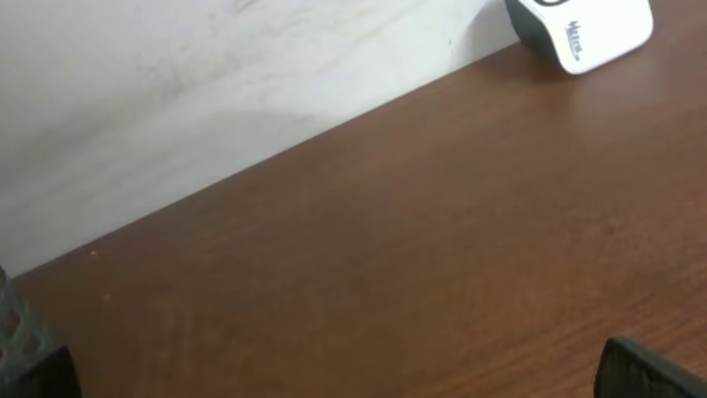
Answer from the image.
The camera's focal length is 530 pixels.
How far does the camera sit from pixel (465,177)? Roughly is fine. 17 inches
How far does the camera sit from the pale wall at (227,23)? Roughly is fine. 22 inches
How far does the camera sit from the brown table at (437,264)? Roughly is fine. 14 inches
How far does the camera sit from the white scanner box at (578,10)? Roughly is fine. 18 inches
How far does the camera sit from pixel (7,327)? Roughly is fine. 14 inches
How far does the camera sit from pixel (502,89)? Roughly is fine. 21 inches
